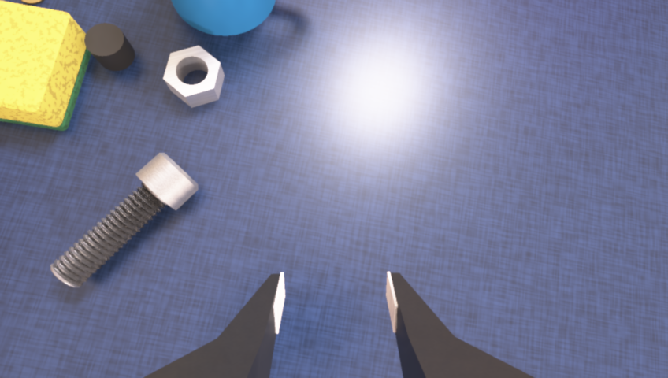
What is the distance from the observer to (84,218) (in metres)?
0.24

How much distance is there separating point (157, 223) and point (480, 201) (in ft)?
0.70

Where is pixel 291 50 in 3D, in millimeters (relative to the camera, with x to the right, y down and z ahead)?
(-31, -100, 281)

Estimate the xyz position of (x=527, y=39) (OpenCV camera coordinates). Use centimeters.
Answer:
(15.0, -11.6, 30.4)

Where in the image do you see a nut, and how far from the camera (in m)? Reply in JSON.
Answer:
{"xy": [189, 64], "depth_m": 0.262}

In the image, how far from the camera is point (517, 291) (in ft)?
0.85

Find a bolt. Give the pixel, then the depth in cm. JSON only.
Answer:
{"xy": [126, 220], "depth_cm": 22.3}

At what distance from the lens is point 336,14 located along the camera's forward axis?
11.49 inches

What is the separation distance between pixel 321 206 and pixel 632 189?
22.6cm

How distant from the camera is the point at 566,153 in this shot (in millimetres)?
285

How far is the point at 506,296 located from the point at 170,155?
23.8 cm

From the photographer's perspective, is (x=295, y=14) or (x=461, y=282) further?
(x=295, y=14)

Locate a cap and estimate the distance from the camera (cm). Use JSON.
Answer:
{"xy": [109, 46], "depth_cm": 24.8}

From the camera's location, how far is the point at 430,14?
30.0 centimetres

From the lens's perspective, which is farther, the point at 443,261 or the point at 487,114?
the point at 487,114

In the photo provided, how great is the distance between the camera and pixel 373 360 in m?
0.24

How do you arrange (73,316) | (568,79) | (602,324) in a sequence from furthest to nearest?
1. (568,79)
2. (602,324)
3. (73,316)

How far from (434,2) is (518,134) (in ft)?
0.39

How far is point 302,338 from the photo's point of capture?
9.40 inches

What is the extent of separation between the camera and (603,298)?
0.866 feet
